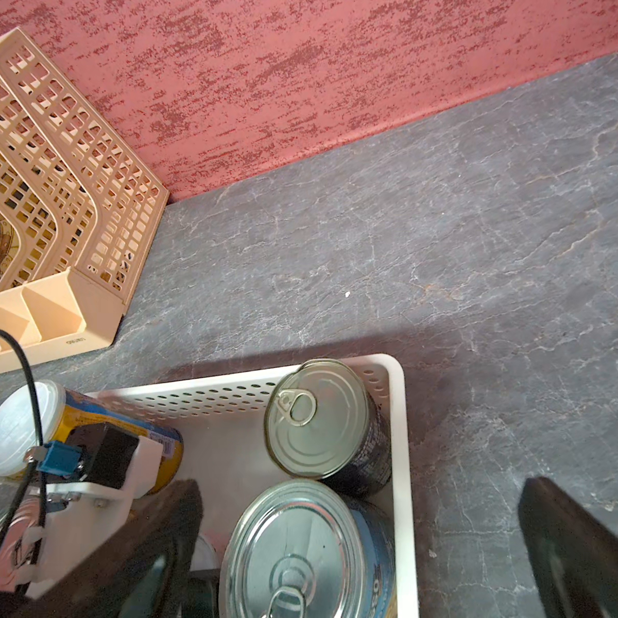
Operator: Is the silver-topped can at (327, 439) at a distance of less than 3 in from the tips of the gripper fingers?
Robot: no
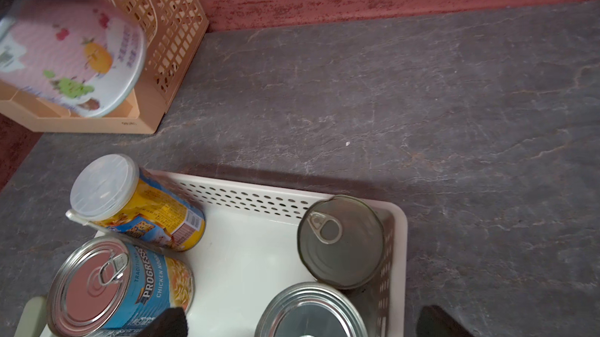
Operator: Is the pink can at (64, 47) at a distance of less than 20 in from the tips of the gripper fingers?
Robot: yes
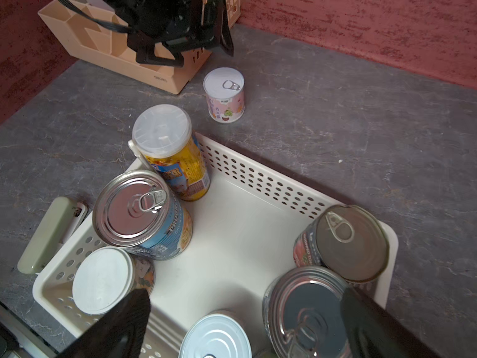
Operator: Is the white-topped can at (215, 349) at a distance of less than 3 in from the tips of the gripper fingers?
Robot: no
